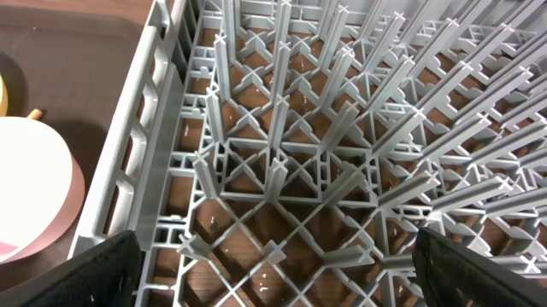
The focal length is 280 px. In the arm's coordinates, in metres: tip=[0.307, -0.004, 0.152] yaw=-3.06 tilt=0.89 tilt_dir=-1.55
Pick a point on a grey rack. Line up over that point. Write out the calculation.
Grey rack: at (282, 128)
Where the gripper would land: (256, 275)
Offset right in the picture ≈ 0.016 m
Offset up in the picture ≈ 0.110 m
Picture right, in the arm's axes = (cos(yaw), sin(yaw)) = (cos(-3.06), sin(-3.06)) = (-0.997, -0.082)
Picture up, in the arm's axes = (-sin(yaw), cos(yaw)) = (0.082, -0.997)
Move = offset right × picture right + offset up × picture up = 0.016 × (-0.997, -0.082) + 0.110 × (0.082, -0.997) = (-0.007, -0.111) m
New position = tip + move = (0.307, -0.004) + (-0.007, -0.111) = (0.300, -0.115) m
Length of the move = √((-0.007)² + (-0.111)²) = 0.111 m
Lined up to begin with (within 0.02 m)? 0.111 ≥ 0.02, so no
